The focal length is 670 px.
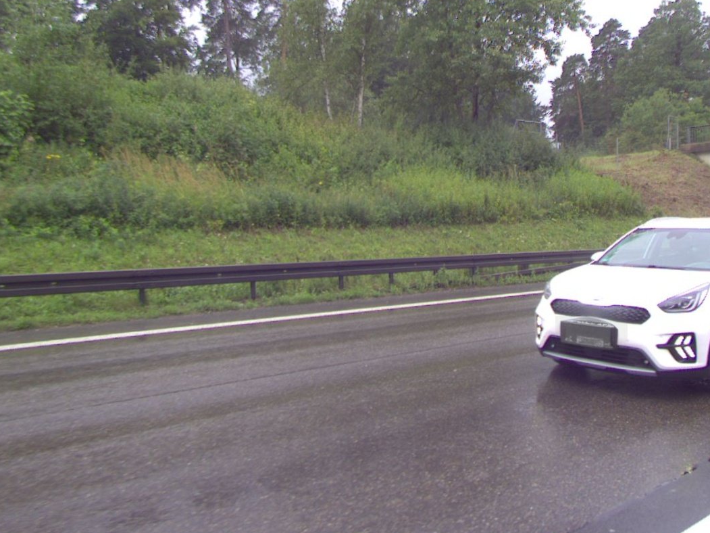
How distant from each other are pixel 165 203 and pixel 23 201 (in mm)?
2876

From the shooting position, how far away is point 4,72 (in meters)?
14.9

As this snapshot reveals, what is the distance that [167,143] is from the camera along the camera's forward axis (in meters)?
17.5

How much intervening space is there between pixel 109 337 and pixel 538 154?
67.2ft

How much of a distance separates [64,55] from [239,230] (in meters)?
6.21

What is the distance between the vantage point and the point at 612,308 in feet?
20.0

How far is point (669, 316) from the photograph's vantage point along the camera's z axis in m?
5.71

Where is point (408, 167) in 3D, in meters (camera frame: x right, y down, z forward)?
(1.71, -3.07, 21.31)

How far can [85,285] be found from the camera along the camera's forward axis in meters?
10.3

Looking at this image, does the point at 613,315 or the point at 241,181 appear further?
the point at 241,181

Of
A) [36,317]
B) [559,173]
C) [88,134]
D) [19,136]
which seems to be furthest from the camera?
[559,173]

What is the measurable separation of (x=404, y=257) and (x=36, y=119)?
9599 mm

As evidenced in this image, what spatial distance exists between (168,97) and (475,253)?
9997 millimetres

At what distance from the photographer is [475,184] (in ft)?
70.1

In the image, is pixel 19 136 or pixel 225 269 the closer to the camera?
pixel 225 269

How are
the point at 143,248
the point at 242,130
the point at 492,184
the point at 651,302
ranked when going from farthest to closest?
1. the point at 492,184
2. the point at 242,130
3. the point at 143,248
4. the point at 651,302

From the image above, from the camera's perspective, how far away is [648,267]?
6.46 metres

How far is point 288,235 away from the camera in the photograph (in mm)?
15370

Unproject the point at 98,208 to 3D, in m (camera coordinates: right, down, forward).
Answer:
(-5.08, -1.12, 13.53)

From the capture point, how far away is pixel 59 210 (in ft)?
42.7

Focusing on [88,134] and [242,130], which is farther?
[242,130]

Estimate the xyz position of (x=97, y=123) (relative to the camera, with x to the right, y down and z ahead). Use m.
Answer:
(-6.43, -3.45, 16.91)

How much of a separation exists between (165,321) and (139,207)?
436cm
